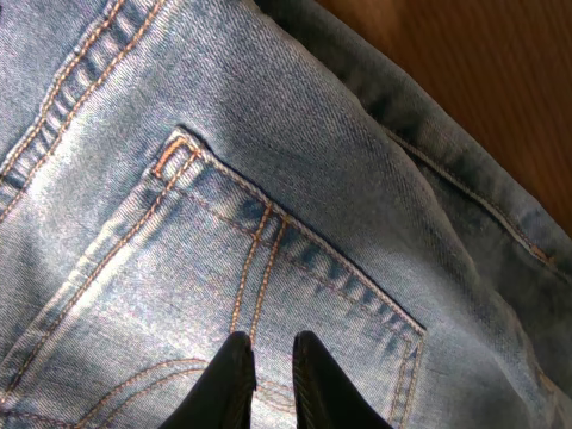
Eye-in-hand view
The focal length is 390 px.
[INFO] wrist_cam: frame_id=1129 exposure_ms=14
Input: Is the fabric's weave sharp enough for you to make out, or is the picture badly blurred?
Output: Sharp enough to make out
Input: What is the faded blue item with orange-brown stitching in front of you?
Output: A pair of denim jeans
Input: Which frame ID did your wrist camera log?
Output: The wrist camera logged frame ID 1129.
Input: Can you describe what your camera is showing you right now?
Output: I'm looking down at a pair of faded blue jeans, with a patch pocket and orange-brown stitching in view. A brown surface shows at the top right. The two dark tips of my gripper reach in from the bottom edge.
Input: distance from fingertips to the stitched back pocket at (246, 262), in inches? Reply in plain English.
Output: My estimate: 1.1 inches.
